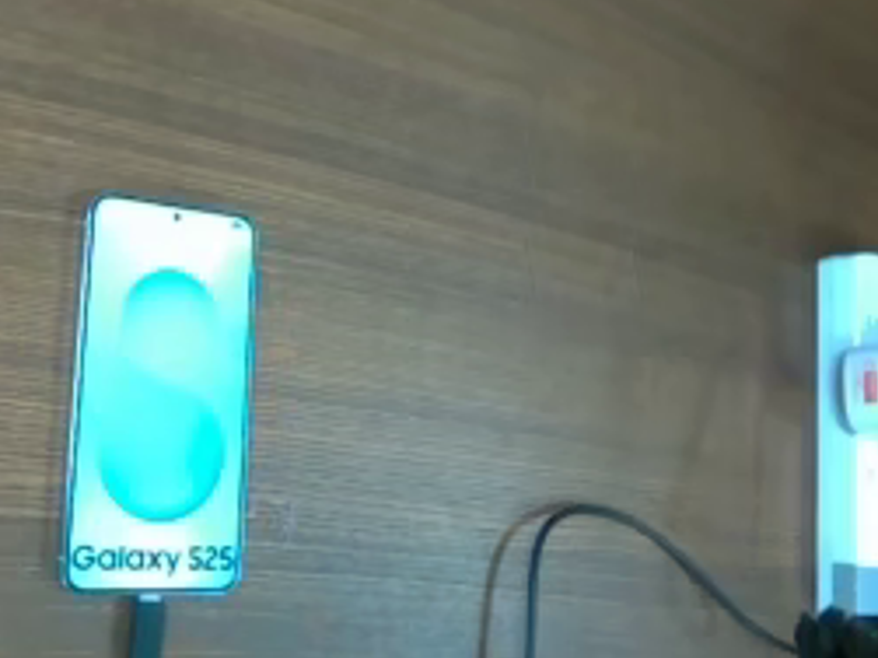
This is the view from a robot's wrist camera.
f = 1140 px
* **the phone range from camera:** 438 mm
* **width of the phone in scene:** 69 mm
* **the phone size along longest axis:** 146 mm
